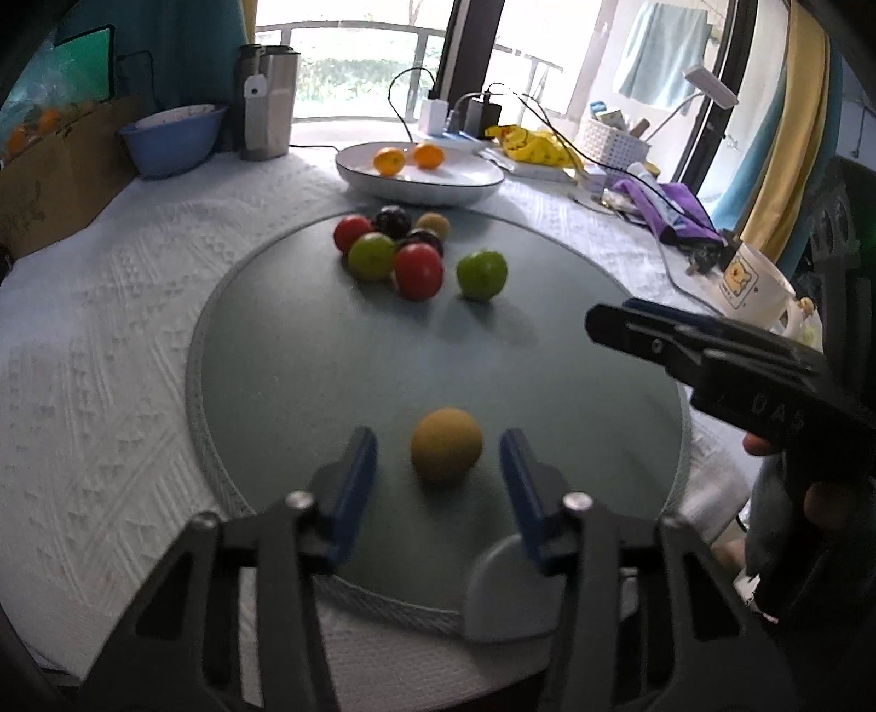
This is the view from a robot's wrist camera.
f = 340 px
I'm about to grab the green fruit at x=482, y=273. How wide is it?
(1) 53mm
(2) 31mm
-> (2) 31mm
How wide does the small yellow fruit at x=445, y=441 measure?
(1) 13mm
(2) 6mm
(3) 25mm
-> (3) 25mm
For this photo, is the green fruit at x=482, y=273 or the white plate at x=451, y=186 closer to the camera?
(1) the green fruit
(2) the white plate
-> (1) the green fruit
